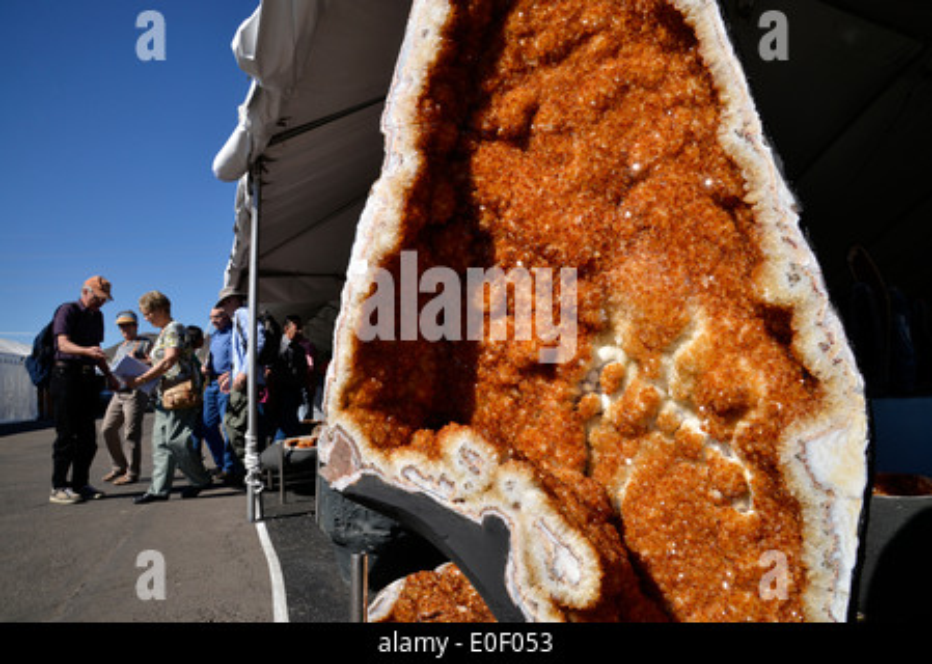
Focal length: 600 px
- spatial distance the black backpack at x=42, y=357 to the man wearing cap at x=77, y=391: 0.43 meters
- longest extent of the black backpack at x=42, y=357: 0.52 meters
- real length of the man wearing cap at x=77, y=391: 1.77 meters
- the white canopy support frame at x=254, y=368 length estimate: 2.65 meters
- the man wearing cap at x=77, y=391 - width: 0.51 meters
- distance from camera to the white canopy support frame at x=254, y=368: 4.45 meters
